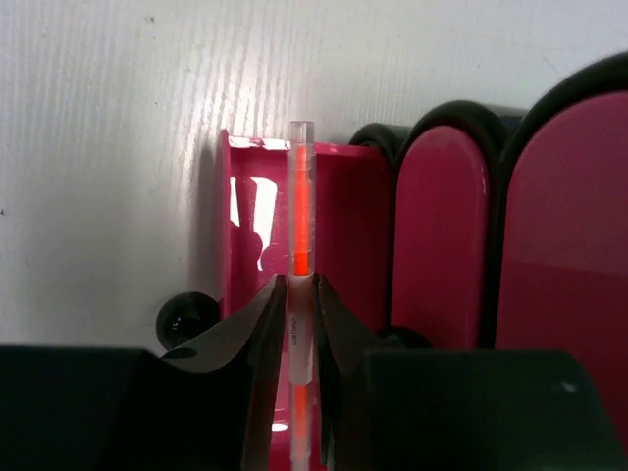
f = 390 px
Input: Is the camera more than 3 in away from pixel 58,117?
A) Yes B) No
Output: A)
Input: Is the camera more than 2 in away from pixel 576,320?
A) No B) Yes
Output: B)
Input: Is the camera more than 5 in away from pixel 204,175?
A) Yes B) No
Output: A)
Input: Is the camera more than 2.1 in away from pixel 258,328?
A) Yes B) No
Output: A)
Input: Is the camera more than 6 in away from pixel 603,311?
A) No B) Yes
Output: A)
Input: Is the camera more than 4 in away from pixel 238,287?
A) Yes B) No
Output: A)
